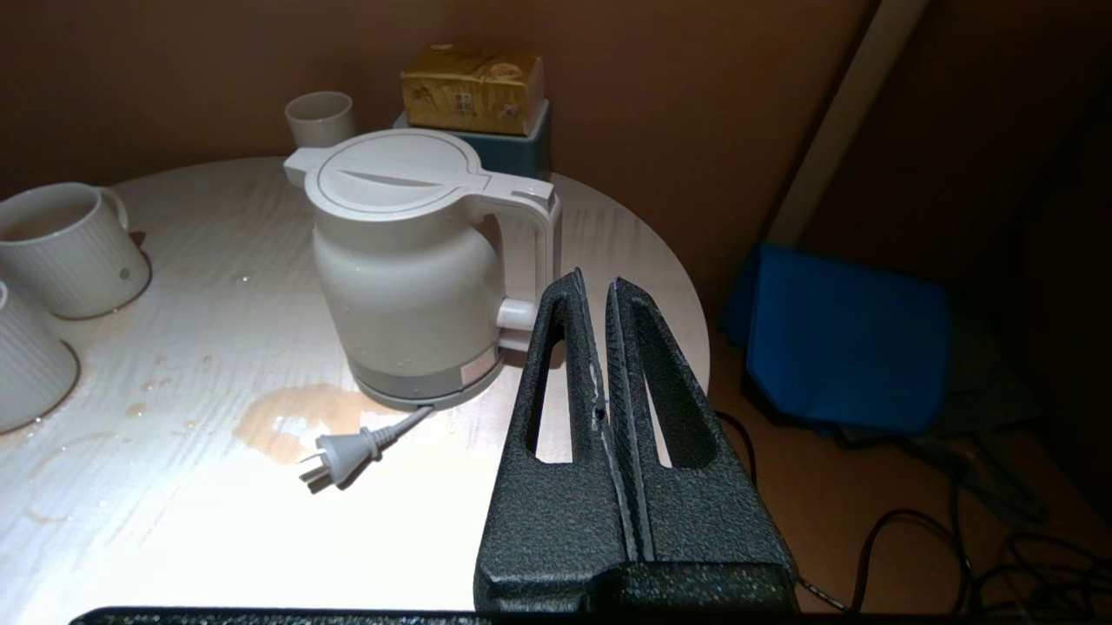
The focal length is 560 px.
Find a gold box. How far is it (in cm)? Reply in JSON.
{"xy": [473, 89], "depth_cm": 56.8}
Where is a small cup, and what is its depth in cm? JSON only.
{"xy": [318, 111], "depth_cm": 64.9}
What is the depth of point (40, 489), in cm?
41.3
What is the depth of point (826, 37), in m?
0.673
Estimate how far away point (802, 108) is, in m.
0.739
